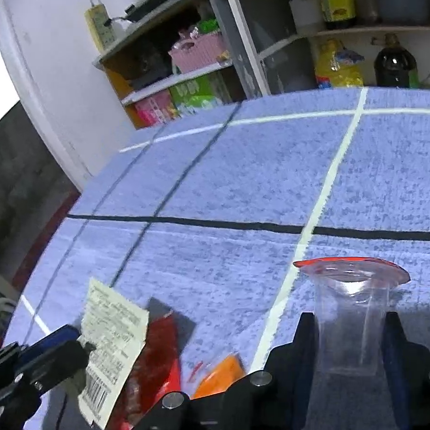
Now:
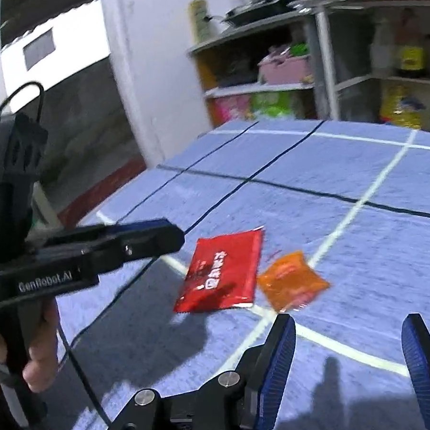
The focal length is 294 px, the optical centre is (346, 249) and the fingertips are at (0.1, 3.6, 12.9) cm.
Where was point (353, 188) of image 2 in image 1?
[293, 204]
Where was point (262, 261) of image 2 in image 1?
[185, 378]
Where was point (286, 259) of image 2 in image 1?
[214, 379]
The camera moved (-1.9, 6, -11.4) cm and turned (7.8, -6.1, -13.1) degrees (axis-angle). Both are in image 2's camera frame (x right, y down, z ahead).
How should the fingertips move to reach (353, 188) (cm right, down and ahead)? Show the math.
In image 1: (293, 204)
Lens distortion: small
Without the rotation = (293, 204) rotated by (-7.8, 6.1, 13.1) degrees = (332, 237)
Parallax in y = 237 - 188 = 49 px
Pixels from centre = 237 - 249 = -12 px
Depth = (focal length * move down - pixels from centre * move ahead) / parallax = (294 * 6 - (-12) * (-11.4)) / 49 = (1764 - 136.8) / 49 = 1627.2 / 49 = 33.2 cm
Right of the camera = (x - centre x) * depth / focal length = (353 - 346) * 33.2 / 294 = 0.8 cm
Down from the camera = (y - centre y) * depth / focal length = (188 - 249) * 33.2 / 294 = -6.9 cm
Offset = (right, down, depth) - fingertips = (0.8, -6.9, 33.2) - (0.1, 3.6, 12.9) = (0.7, -10.5, 20.3) cm
Between the fingers? no
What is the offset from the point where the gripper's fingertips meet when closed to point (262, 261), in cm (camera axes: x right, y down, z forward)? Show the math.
In image 1: (185, 378)
Lens distortion: too large to triangulate
Estimated depth ~ 25.3 cm
Right of the camera ~ -7.4 cm
Down from the camera ~ 1.1 cm
Offset = (right, down, depth) - fingertips = (-7.4, 1.1, 25.3) - (0.1, 3.6, 12.9) = (-7.5, -2.5, 12.4) cm
Between the fingers? no
